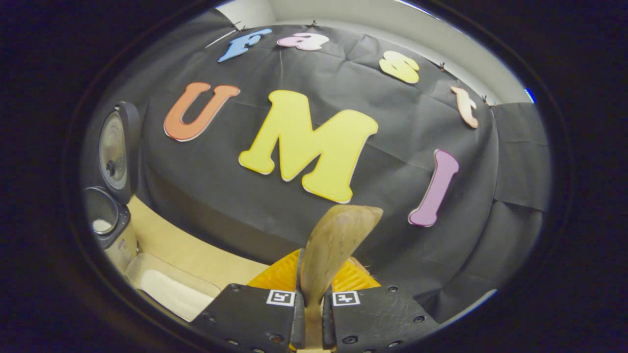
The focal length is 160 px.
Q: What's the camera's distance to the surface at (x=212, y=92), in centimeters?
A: The depth is 42 cm.
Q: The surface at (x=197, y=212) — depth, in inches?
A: About 17 in from the camera.
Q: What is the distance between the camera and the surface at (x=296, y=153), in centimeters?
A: Depth: 42 cm.
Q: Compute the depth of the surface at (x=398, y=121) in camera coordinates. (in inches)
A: It's 16 in away.
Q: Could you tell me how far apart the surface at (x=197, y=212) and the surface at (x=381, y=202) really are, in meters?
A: About 0.58 m.
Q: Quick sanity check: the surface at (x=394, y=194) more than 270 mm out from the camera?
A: yes
